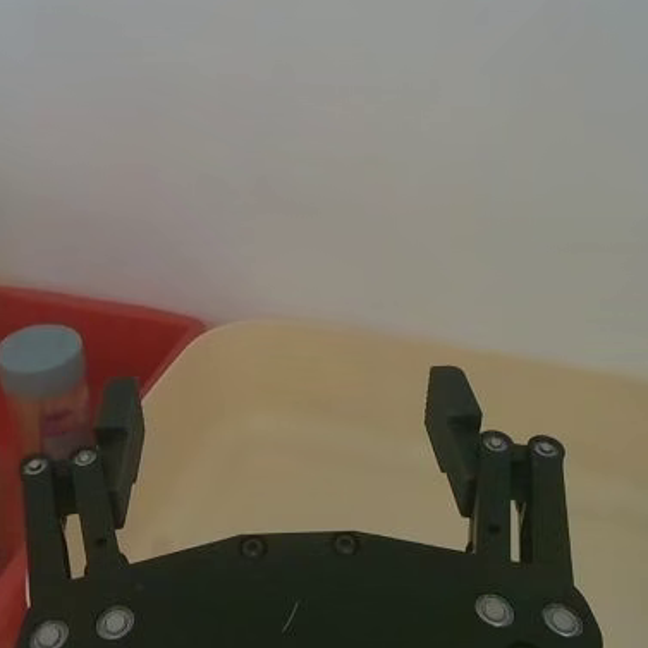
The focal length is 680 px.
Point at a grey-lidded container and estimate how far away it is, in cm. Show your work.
Position in the image: (42, 360)
Edge pixels: (9, 397), (86, 386)
Apparent size = √((86 − 9)² + (397 − 386)²) = 78 px
Physical size ≈ 4.3 cm
Distance from the camera = focal length × physical size ÷ apparent size = 680 × 4.3 ÷ 78 = 37.5 cm
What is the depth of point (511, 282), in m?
0.387
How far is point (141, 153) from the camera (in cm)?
44.1
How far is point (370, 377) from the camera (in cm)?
42.8
